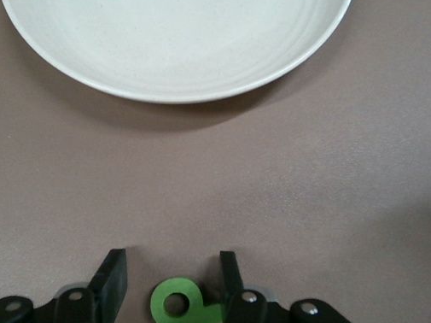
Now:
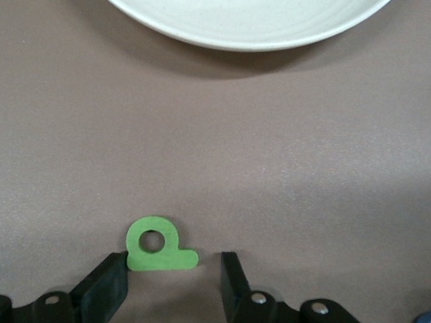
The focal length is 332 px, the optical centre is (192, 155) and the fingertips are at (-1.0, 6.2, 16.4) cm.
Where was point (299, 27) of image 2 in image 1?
[265, 63]
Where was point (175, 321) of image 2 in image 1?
out of view
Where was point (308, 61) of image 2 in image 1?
[281, 91]
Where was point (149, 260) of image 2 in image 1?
out of view
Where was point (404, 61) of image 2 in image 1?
[368, 70]
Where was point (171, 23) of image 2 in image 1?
[145, 87]
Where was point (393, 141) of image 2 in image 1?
[380, 145]
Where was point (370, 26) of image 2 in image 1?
[330, 45]
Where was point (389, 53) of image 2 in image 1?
[353, 65]
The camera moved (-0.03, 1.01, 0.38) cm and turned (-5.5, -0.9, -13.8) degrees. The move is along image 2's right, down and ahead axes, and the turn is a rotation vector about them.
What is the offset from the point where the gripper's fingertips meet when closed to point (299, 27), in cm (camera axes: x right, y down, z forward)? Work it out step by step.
Same point in image 1: (265, 63)
Lens distortion: small
Without the rotation = (265, 63) rotated by (5.5, 0.9, 13.8) degrees = (297, 49)
Parallax in y = 49 - 27 = 22 px
Pixels from centre = 49 - 155 = -106 px
Depth = (focal length * move down - pixels from centre * move ahead) / parallax = (332 * 1.01 - (-106) * 0.38) / 22 = (335.32 - (-40.28)) / 22 = 375.6 / 22 = 17.1 cm
Right of the camera = (x - centre x) * depth / focal length = (299 - 192) * 17.1 / 332 = 5.5 cm
Down from the camera = (y - centre y) * depth / focal length = (27 - 155) * 17.1 / 332 = -6.6 cm
Offset = (right, down, depth) - fingertips = (5.5, -6.6, 17.1) - (-1.0, 6.2, 16.4) = (6.5, -12.8, 0.7) cm
Between the fingers? no
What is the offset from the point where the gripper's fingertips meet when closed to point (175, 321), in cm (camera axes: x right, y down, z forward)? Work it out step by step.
Same point in image 1: out of view, so can't triangulate
Estimated depth ~ 15.0 cm
Right of the camera = (x - centre x) * depth / focal length = (175 - 192) * 15.0 / 332 = -0.8 cm
Down from the camera = (y - centre y) * depth / focal length = (321 - 155) * 15.0 / 332 = 7.5 cm
Offset = (right, down, depth) - fingertips = (-0.8, 7.5, 15.0) - (-1.0, 6.2, 16.4) = (0.2, 1.3, -1.4) cm
Between the fingers? maybe
